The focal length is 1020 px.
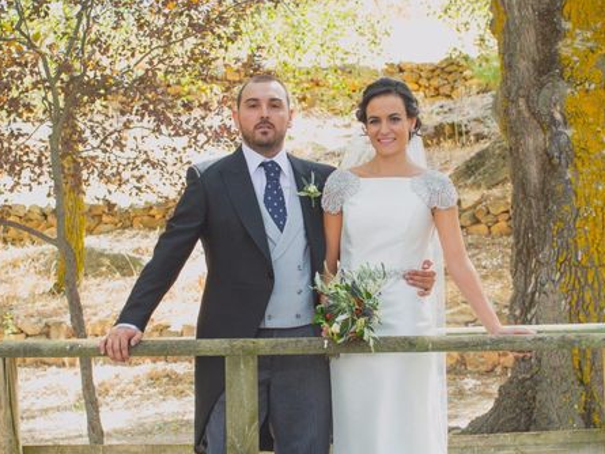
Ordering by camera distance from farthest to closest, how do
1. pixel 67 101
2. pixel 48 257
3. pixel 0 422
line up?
1. pixel 48 257
2. pixel 67 101
3. pixel 0 422

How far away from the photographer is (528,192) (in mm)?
7134

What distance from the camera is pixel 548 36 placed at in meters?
7.01

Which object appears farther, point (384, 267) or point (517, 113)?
point (517, 113)

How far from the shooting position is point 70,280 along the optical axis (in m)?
6.68

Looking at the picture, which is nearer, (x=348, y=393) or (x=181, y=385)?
(x=348, y=393)

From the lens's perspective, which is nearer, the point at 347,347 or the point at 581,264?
the point at 347,347

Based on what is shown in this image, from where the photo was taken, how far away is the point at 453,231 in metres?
4.39

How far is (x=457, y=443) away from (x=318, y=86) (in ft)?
31.5

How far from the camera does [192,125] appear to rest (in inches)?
265

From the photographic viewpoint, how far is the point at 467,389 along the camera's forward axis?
10.7m

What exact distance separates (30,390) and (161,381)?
1480 mm

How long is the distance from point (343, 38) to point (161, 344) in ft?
31.7

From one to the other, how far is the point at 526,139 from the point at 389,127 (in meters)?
2.97

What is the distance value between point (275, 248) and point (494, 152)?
12.2 m

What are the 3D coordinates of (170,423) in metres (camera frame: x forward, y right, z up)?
(10.07, -1.29, -1.92)

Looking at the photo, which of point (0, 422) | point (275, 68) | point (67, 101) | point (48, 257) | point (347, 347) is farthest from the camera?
point (48, 257)

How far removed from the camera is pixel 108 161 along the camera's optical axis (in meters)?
6.87

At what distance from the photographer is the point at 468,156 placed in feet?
54.1

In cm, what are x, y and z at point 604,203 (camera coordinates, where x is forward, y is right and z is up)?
(694, 206, 16)

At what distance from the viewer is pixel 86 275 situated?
14382 millimetres

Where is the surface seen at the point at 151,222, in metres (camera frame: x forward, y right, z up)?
(16.55, -2.44, 0.08)

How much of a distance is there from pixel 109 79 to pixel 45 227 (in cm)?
1017
